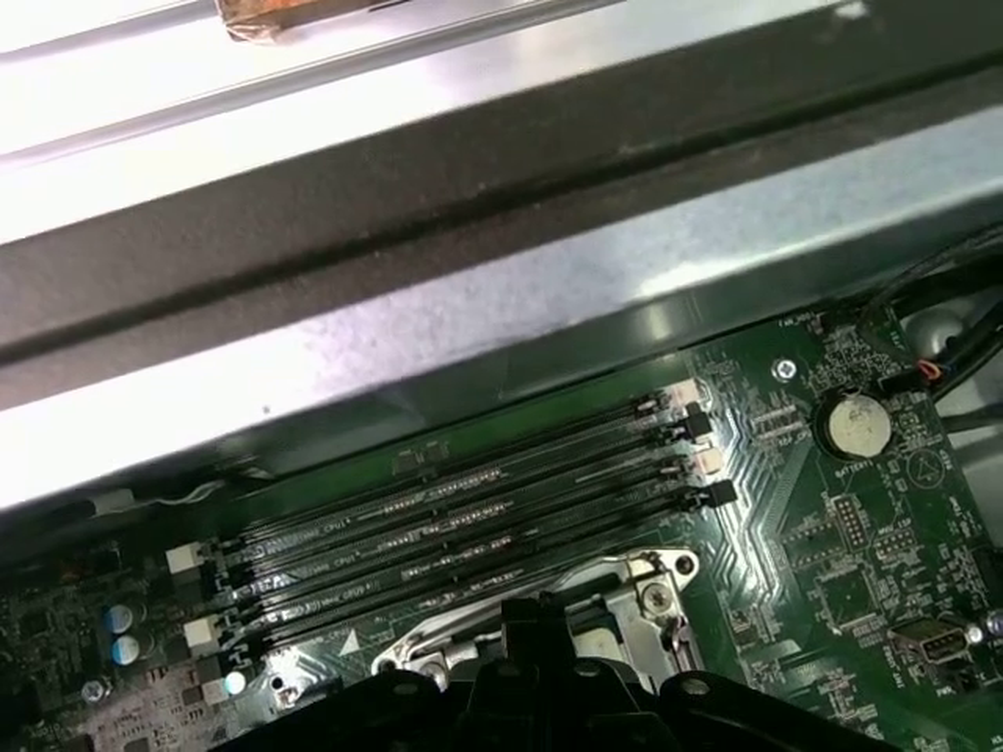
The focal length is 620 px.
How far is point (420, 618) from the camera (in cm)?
18.4
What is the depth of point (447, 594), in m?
0.18
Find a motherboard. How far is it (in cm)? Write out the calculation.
Position in the image: (771, 461)
Opposite edges: (127, 531), (983, 531)
Size in pixels = 983 - 127 = 856 px
Actual size ≈ 26.5 cm
Distance from the camera = focal length · actual size / size in pixels = 620 · 26.5 / 856 = 19.2 cm
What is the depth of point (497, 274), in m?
0.05
